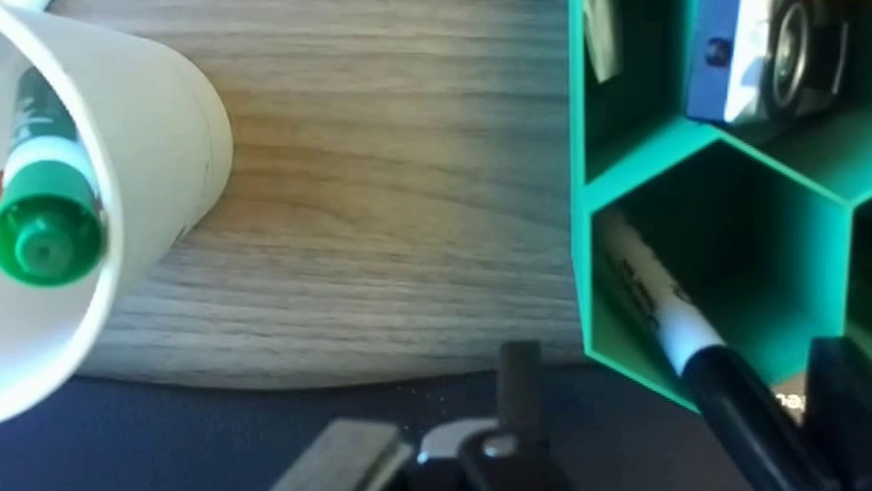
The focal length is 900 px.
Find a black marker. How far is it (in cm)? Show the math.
Position in the image: (728, 396)
Edge pixels: (693, 401), (746, 362)
Apparent span = √((746 − 693)² + (401 − 362)²) = 66 px
Physical span ≈ 1.3 cm
Distance = focal length × physical span ÷ apparent span = 900 × 1.3 ÷ 66 = 17.7 cm
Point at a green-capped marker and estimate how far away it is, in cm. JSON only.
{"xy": [47, 204], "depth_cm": 15.6}
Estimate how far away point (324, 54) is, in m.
0.260
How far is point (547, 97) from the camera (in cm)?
26.1
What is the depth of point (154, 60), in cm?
22.2
